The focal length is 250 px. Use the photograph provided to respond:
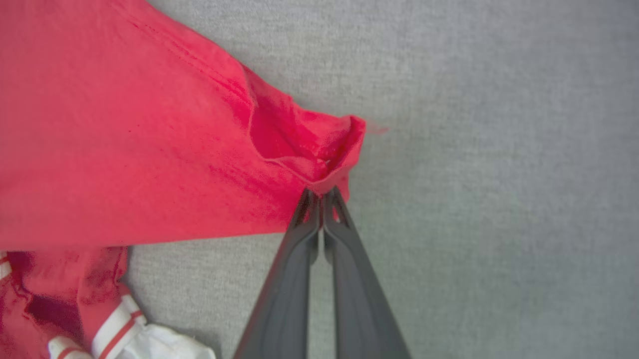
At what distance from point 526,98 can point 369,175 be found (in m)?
0.091

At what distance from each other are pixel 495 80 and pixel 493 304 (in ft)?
0.387

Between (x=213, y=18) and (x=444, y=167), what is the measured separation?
151 millimetres

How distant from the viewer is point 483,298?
12.4 centimetres

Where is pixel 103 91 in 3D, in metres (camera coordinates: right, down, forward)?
(-0.128, -0.051, 0.140)

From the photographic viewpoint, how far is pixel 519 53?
0.123 metres

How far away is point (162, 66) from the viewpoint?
0.136 meters

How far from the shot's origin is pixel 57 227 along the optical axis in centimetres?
14.3

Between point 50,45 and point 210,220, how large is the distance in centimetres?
15.4

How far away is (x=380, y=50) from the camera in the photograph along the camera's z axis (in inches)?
5.02

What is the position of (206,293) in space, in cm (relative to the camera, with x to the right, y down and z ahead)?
(-6.3, 6.7, 13.7)

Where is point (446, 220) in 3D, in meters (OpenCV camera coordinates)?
(0.067, 0.023, 0.125)

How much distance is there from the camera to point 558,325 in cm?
12.1

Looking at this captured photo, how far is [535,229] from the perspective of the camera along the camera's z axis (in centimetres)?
12.2

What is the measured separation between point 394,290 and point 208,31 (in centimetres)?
17.6

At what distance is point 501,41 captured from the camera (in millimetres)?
124

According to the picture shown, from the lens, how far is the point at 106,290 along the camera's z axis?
0.133 meters

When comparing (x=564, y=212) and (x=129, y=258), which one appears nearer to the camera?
(x=564, y=212)
